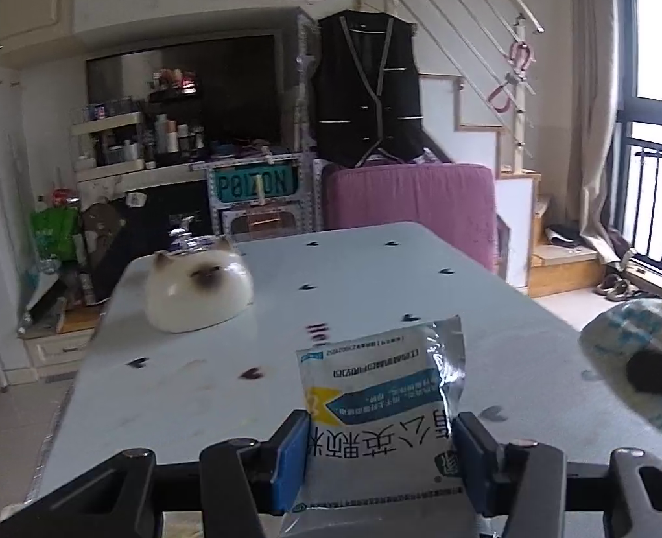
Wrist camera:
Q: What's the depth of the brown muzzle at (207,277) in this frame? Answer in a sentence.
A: The brown muzzle at (207,277) lies at roughly 70 cm from the camera.
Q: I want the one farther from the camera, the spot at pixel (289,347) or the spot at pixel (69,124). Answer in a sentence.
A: Between the spot at pixel (289,347) and the spot at pixel (69,124), the one lying at greater depth is the spot at pixel (69,124).
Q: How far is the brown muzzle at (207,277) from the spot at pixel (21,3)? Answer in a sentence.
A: The segment joining the brown muzzle at (207,277) and the spot at pixel (21,3) has a length of 176 cm.
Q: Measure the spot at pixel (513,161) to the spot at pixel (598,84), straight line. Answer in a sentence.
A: The real-world distance between the spot at pixel (513,161) and the spot at pixel (598,84) is approximately 93 cm.
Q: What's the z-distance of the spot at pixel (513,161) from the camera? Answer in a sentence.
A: From where the picture was taken, the spot at pixel (513,161) is about 228 cm away.
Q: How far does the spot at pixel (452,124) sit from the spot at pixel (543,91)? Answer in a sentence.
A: distance from the spot at pixel (543,91) to the spot at pixel (452,124) is roughly 99 cm
